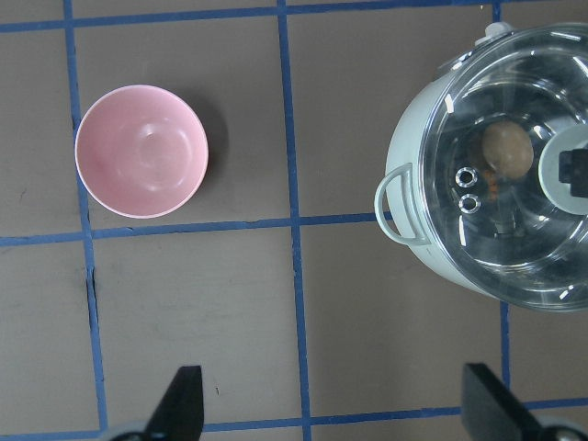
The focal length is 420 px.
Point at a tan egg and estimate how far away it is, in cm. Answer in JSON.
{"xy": [507, 149], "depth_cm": 41.1}
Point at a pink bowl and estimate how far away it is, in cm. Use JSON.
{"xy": [141, 146], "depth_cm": 47.6}
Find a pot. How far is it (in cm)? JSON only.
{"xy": [484, 184], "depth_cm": 42.7}
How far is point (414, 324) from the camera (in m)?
0.497
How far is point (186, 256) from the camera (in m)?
0.490
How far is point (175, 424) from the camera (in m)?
0.115
